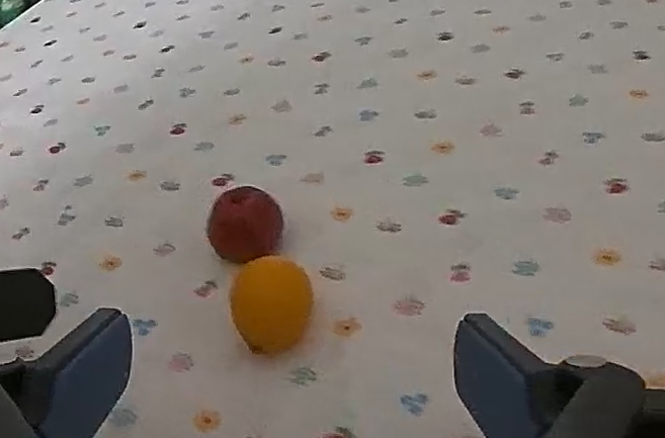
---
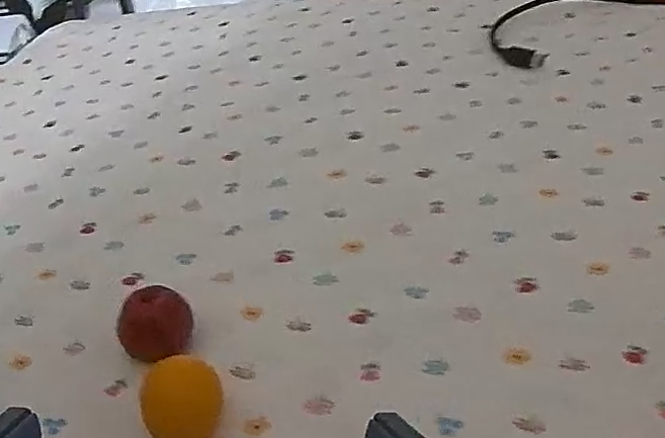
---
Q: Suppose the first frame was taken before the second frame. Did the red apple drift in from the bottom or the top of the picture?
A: the top
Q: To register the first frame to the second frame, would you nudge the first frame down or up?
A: down
